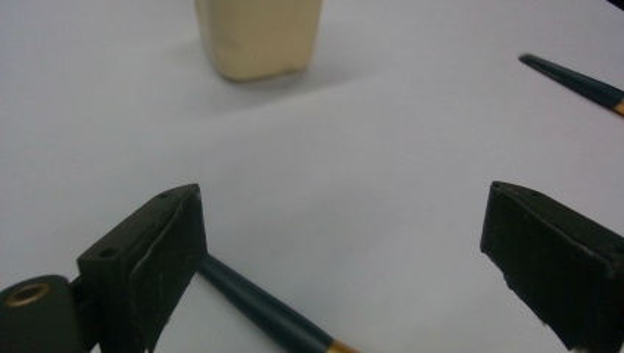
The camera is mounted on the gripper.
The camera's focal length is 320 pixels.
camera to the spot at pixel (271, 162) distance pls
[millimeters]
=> Approximately 217 mm.
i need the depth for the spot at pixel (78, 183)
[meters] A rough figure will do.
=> Approximately 0.19 m.
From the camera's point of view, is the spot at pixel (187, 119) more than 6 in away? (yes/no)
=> Yes.
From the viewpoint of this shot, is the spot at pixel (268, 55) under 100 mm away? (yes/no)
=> No.
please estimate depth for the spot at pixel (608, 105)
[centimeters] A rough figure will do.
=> Approximately 30 cm.
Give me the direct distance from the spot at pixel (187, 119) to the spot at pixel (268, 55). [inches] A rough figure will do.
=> Approximately 3 in.
